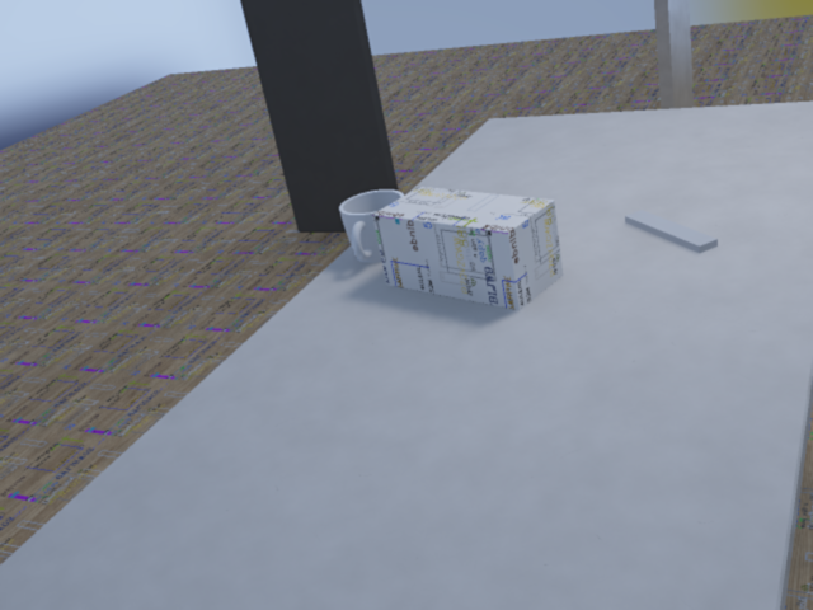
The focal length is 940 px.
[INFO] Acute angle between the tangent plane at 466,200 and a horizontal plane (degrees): 0 deg
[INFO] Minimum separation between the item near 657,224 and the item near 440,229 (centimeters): 12.7 centimetres
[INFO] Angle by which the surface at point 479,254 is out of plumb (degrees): 0 deg
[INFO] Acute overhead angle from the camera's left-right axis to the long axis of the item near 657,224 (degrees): 65 deg
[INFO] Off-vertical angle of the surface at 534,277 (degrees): 0 deg
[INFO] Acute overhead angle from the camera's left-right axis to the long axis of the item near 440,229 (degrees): 40 deg
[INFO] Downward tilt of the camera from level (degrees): 26 deg
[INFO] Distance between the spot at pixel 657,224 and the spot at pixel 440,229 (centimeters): 25.7 centimetres
